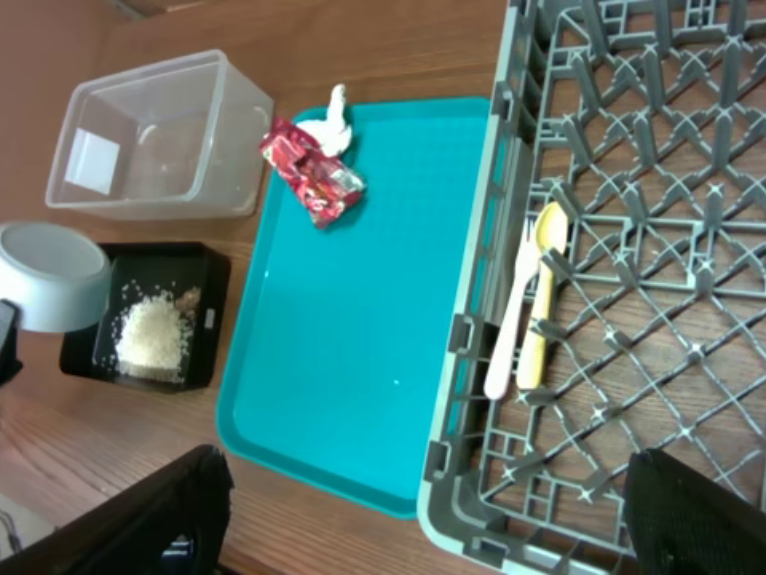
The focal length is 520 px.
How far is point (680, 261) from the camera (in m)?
0.404
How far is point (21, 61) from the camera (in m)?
0.839
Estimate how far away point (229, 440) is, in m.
0.584
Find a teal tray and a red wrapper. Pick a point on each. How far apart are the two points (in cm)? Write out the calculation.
Teal tray: at (332, 368), depth ≈ 55.2 cm
Red wrapper: at (326, 184), depth ≈ 55.5 cm
Offset in the image plane ≈ 19.6 cm
Depth offset = 55.5 - 55.2 = 0.3 cm
Distance = √(offset in the image plane² + depth offset²) = √(19.6² + 0.3²) = 19.6 cm
